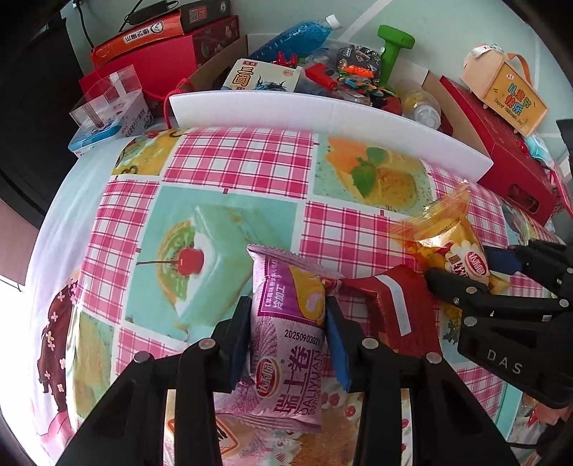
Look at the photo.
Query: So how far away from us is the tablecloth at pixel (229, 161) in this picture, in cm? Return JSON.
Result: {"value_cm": 16.9}
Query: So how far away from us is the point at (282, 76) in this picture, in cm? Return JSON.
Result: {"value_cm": 25.0}
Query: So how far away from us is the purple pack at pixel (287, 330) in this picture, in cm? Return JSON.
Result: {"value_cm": 9.3}
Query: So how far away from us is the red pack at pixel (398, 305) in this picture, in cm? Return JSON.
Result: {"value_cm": 11.6}
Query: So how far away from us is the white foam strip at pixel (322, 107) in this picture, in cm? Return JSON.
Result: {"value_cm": 18.2}
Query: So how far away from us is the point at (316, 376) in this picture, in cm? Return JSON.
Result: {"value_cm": 9.1}
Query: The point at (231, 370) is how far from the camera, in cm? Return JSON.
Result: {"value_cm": 6.8}
